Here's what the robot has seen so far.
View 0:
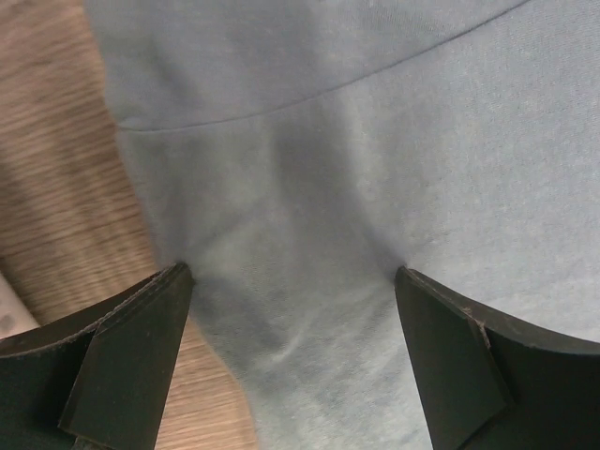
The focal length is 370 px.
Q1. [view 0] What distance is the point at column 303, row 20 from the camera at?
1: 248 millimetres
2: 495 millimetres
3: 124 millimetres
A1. 3

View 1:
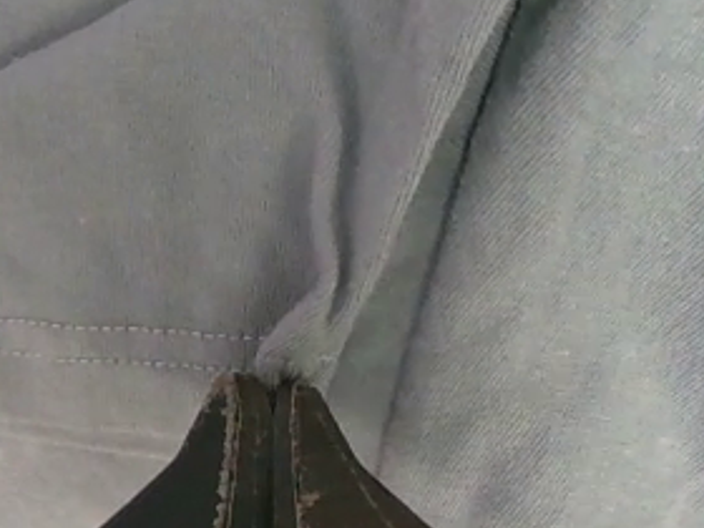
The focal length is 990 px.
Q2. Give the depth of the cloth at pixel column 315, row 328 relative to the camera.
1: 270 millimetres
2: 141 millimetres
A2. 2

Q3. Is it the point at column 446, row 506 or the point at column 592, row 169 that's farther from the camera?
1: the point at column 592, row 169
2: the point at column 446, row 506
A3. 2

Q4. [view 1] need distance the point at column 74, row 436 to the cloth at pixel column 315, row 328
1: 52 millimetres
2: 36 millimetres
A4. 1

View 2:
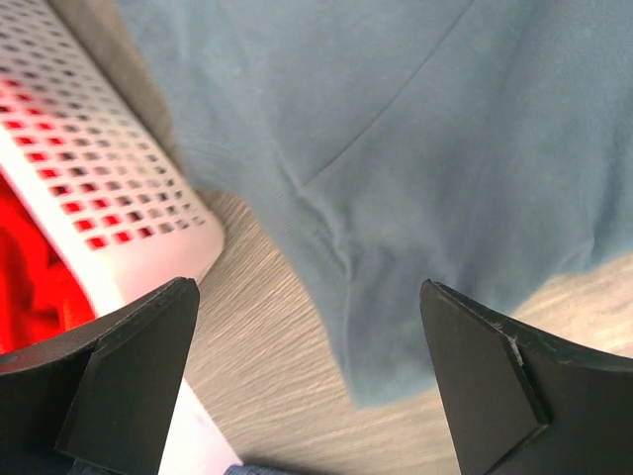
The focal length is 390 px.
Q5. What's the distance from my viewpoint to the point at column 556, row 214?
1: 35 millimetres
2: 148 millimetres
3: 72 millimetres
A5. 2

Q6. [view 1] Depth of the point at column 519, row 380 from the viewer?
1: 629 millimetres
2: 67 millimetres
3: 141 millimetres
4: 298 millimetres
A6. 3

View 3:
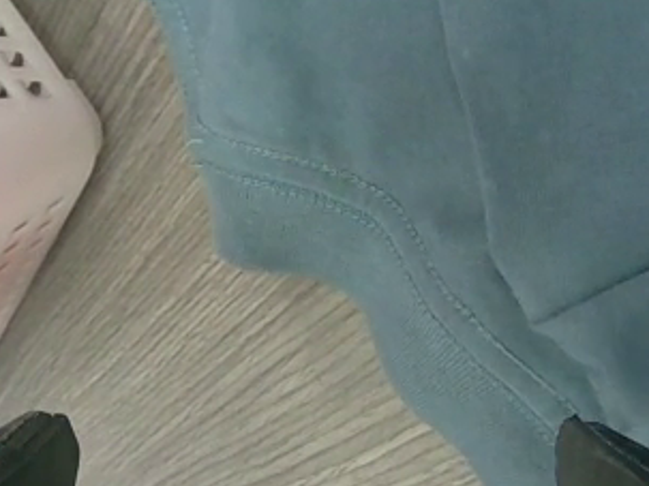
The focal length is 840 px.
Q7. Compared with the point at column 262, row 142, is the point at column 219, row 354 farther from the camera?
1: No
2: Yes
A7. 2

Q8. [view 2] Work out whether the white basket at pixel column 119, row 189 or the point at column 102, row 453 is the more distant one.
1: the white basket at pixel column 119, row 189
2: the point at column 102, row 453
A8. 1

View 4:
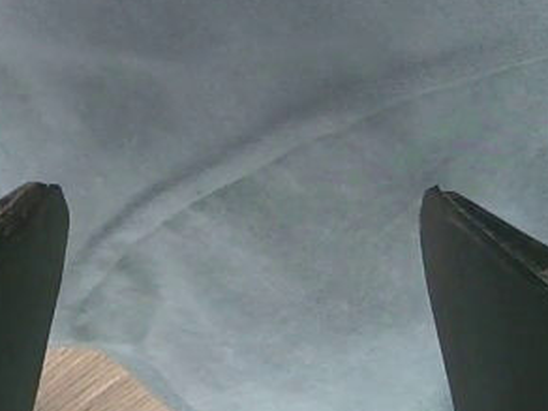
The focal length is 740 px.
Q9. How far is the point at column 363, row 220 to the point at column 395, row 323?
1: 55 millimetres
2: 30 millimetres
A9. 2

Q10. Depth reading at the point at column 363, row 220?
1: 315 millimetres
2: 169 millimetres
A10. 2

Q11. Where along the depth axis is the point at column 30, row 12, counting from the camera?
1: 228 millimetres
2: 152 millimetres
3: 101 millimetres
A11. 2

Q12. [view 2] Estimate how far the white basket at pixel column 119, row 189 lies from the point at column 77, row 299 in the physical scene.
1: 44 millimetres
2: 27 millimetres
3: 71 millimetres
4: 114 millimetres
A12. 3

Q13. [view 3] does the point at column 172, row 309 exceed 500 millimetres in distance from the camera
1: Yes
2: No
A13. 2

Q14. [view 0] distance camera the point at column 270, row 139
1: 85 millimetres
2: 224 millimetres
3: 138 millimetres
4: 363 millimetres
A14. 3

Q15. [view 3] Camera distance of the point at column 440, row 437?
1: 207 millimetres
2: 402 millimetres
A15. 1

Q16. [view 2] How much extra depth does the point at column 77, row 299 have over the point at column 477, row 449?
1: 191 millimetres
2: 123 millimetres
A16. 2

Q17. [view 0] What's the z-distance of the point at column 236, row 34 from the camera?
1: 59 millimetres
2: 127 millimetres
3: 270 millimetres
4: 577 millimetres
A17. 2

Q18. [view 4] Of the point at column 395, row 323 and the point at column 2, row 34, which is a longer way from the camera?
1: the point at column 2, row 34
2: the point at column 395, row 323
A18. 2

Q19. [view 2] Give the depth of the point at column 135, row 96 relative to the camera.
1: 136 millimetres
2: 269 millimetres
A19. 2

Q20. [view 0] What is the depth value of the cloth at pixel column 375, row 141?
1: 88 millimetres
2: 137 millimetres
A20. 2

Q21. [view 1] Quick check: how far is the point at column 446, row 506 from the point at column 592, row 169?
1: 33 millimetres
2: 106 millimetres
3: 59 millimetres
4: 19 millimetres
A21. 3

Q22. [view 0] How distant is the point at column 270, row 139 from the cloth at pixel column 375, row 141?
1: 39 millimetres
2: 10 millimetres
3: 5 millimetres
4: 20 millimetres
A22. 1

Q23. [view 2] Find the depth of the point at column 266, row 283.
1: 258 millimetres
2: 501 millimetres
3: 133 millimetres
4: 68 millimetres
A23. 1

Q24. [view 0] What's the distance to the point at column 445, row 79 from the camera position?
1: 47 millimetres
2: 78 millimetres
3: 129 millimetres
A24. 3

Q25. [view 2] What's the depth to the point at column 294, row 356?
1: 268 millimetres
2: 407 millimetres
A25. 1

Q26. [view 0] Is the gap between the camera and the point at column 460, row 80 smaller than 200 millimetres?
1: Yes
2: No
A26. 1

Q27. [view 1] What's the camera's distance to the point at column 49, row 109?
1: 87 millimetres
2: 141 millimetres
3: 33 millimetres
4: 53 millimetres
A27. 2

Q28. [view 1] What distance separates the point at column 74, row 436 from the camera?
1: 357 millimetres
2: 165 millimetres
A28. 2

